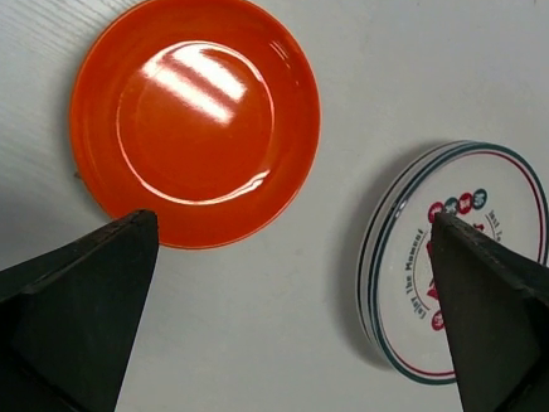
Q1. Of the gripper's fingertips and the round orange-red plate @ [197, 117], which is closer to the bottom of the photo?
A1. The gripper's fingertips.

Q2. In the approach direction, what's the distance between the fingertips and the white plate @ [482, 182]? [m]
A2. Roughly 0.17 m.

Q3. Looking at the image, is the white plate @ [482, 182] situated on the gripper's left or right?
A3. Right.

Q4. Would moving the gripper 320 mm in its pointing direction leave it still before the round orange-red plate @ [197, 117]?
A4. nope

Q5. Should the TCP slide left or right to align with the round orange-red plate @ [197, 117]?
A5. Left.

